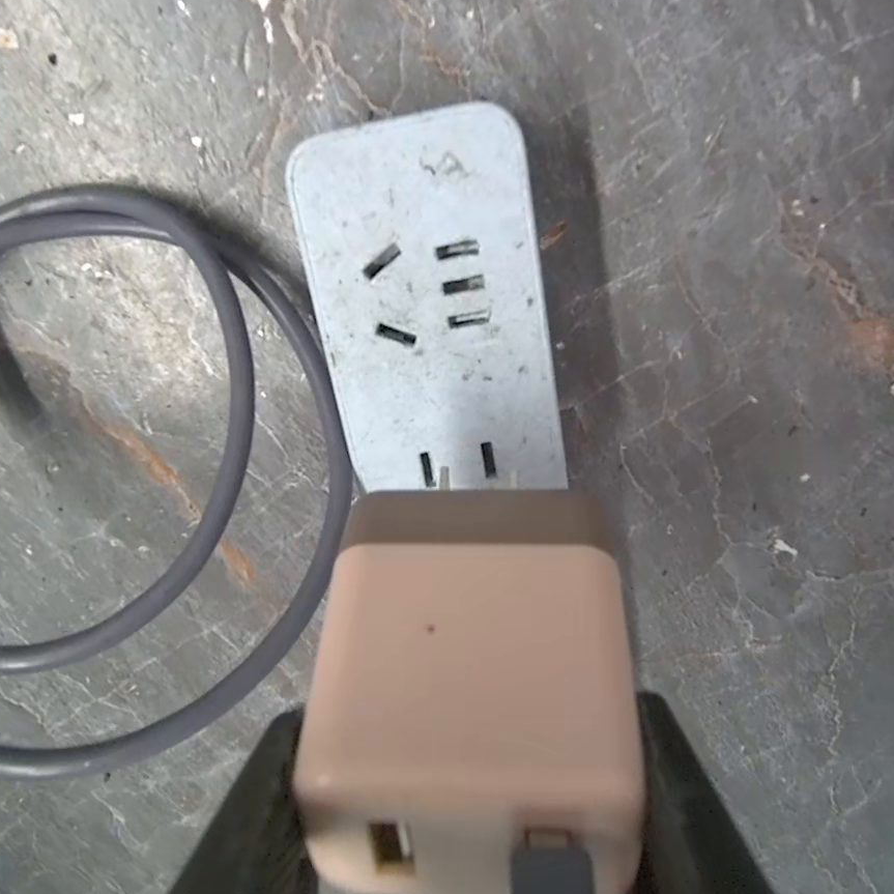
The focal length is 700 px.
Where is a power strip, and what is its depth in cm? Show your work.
Position in the image: (429, 276)
Edge pixels: (318, 326), (544, 291)
Apparent span = √((544 - 318)² + (326 - 291)²) = 229 px
Physical span ≈ 4.4 cm
Depth = focal length × physical span / apparent span = 700 × 4.4 / 229 = 13.4 cm
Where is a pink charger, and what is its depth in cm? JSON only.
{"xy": [466, 662], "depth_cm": 8.5}
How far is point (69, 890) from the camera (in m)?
0.23
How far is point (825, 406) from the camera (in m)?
0.17
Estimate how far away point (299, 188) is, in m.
0.13
